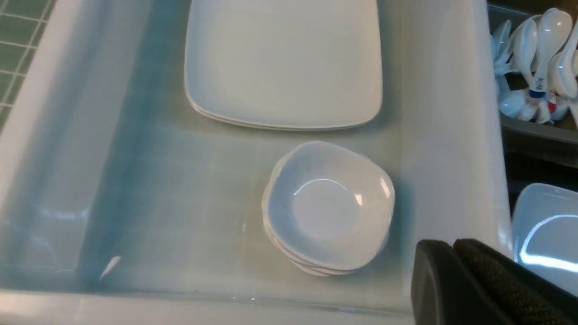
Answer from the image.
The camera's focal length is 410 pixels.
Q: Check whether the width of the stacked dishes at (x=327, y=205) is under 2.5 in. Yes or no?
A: no
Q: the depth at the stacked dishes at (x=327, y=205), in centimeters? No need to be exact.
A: The camera is 43 cm from the stacked dishes at (x=327, y=205).
